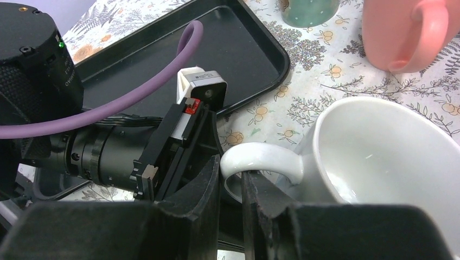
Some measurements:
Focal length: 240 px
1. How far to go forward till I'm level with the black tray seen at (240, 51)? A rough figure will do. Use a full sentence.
The along-axis distance from the fingertips to the black tray seen at (240, 51) works out to 21 cm.
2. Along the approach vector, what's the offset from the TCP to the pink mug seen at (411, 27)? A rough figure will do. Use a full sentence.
The forward distance from the fingertips along the tool axis to the pink mug seen at (411, 27) is 9 cm.
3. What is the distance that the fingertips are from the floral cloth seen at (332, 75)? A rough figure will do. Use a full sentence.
Measured from the fingertips, the floral cloth seen at (332, 75) is 18 cm away.
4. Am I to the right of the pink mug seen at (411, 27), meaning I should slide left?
No
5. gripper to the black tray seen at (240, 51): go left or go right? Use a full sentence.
Relative to the gripper, the black tray seen at (240, 51) is on the right.
